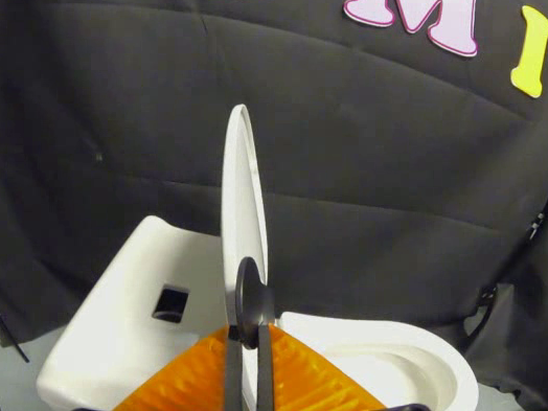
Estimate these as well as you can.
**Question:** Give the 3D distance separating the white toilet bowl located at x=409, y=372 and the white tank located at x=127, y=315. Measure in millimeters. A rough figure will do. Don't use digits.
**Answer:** six hundred ten millimetres

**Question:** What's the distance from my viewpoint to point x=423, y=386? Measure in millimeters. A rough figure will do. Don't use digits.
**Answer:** five hundred eighty-four millimetres

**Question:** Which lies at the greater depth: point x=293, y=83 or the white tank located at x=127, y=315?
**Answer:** point x=293, y=83

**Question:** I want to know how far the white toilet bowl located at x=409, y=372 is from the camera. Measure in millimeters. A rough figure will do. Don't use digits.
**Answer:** six hundred twenty-one millimetres

